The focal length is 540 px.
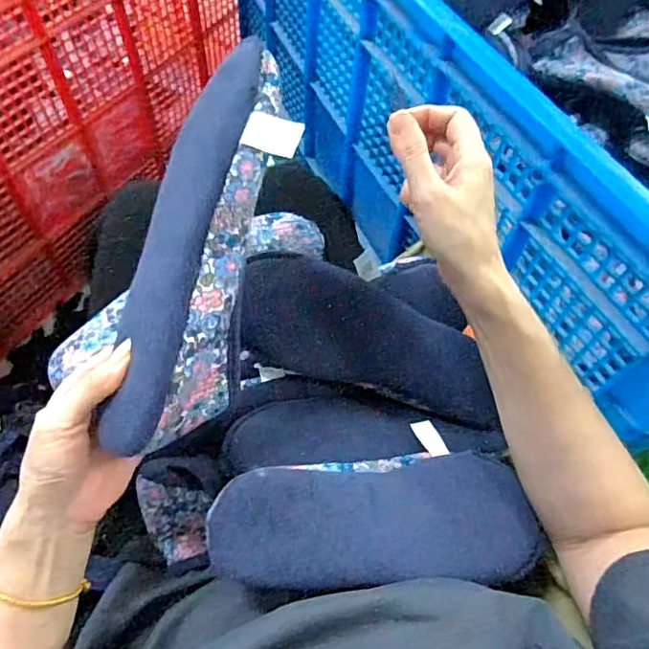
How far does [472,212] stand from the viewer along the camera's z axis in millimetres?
345

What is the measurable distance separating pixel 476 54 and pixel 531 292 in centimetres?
22.4

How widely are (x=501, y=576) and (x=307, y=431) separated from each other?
6.67 inches

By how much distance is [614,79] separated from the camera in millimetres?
788

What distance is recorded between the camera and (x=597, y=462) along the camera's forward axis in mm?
370

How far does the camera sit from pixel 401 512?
35.6cm

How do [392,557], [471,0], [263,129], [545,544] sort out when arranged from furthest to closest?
[471,0] → [545,544] → [392,557] → [263,129]

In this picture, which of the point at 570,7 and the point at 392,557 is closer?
the point at 392,557

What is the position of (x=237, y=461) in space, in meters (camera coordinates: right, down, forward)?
(-0.062, 0.098, 0.382)

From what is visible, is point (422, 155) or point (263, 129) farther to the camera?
point (422, 155)

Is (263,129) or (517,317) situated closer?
(263,129)

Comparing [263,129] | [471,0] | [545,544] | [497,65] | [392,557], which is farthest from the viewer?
[471,0]

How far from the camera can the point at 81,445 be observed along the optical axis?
1.038 feet

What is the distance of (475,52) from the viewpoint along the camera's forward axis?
1.567ft

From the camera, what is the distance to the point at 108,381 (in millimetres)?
317

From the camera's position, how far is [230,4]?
3.418ft

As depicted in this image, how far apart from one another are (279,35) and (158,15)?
223mm

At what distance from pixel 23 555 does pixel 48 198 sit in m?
0.72

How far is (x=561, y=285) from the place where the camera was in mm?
482

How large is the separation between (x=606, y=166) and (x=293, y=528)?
0.34 meters

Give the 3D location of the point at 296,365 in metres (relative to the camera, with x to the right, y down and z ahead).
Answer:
(-0.024, 0.034, 0.453)

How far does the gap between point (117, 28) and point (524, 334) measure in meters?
0.83

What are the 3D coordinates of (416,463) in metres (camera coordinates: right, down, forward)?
(0.067, 0.101, 0.389)
